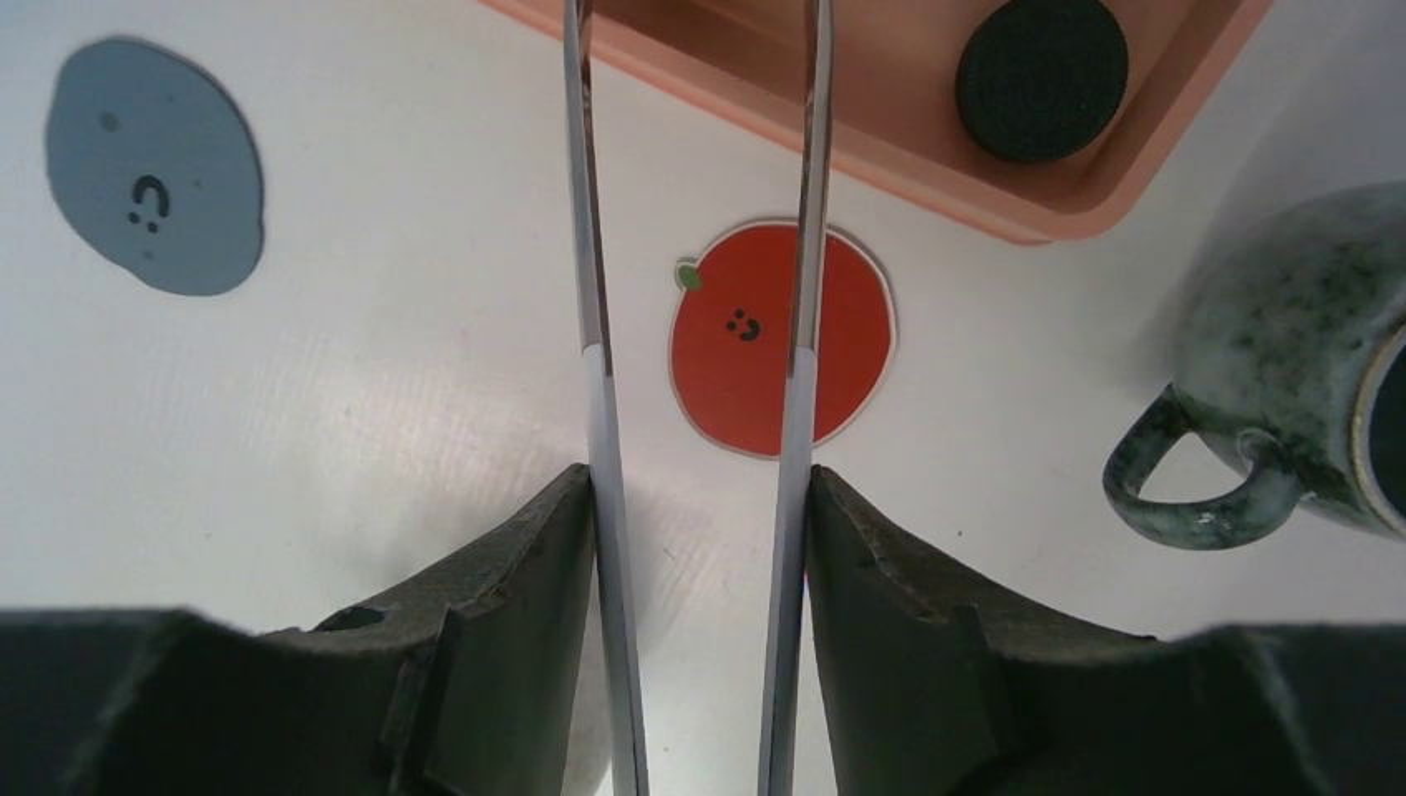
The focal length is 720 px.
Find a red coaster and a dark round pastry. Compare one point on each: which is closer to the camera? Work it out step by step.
Red coaster: at (730, 347), depth ≈ 26.3 cm
Dark round pastry: at (1042, 73), depth ≈ 20.3 cm
Depths: 20.3 < 26.3
Closer: dark round pastry
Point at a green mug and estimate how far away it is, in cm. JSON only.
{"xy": [1285, 390], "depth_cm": 18.2}
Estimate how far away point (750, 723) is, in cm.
31.7
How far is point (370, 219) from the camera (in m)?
0.261
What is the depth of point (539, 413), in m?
0.279
